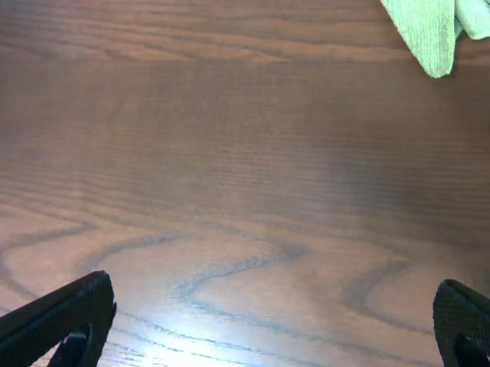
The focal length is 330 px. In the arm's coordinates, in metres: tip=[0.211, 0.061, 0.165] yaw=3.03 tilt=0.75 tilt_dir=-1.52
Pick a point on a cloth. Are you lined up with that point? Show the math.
Cloth: at (430, 20)
Where the gripper would land, going straight down: (307, 294)
Error right in the picture ~ 0.110 m
Error up in the picture ~ 0.218 m
Picture right, in the arm's axes = (cos(yaw), sin(yaw)) = (cos(3.03), sin(3.03)) = (-0.994, 0.111)
Picture up, in the arm's axes = (-sin(yaw), cos(yaw)) = (-0.111, -0.994)
Move = error right * picture right + error up * picture up = 0.110 * (-0.994, 0.111) + 0.218 * (-0.111, -0.994) = (-0.134, -0.204) m
New position = tip + move = (0.211, 0.061) + (-0.134, -0.204) = (0.077, -0.143) m
Length of the move = sqrt((-0.134)**2 + (-0.204)**2) = 0.244 m
Lined up (within 0.02 m)? 0.244 >= 0.02, so no
